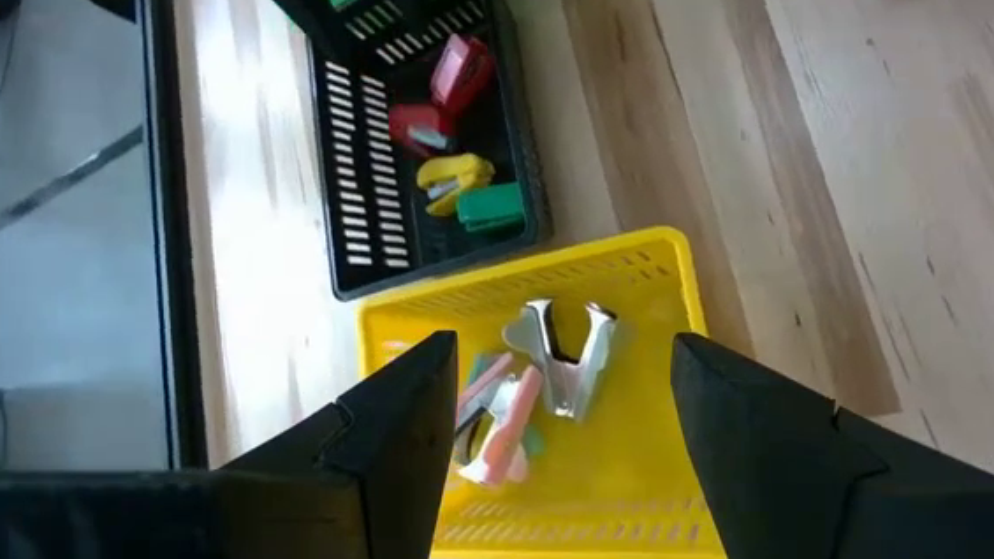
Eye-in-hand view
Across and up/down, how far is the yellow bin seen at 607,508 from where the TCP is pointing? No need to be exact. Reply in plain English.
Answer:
Shift it 0.03 m right and 0.12 m down.
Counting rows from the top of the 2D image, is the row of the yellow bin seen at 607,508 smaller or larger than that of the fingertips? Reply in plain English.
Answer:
The row number is larger for the yellow bin seen at 607,508.
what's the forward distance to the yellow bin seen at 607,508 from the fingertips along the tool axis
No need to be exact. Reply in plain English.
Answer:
Roughly 0.10 m.
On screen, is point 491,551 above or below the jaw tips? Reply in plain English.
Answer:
Point 491,551 appears below the jaw tips in the 2D image.
